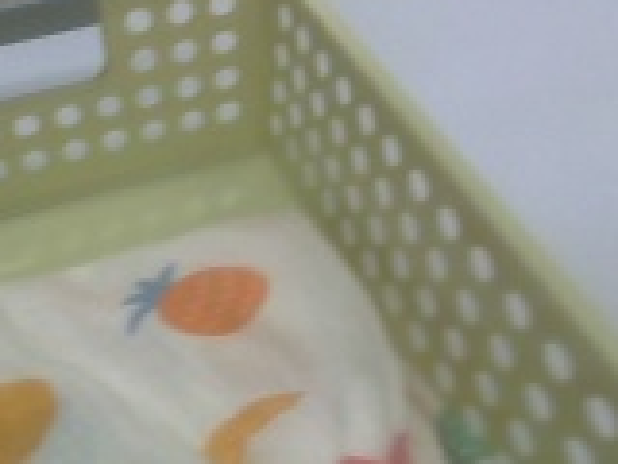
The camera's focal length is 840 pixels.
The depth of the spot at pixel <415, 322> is 0.250 meters.
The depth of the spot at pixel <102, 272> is 0.268 meters.
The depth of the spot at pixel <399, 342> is 0.262 meters.
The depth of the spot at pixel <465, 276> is 0.217 meters.
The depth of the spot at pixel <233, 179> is 0.324 meters.
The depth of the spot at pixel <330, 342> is 0.246 meters.
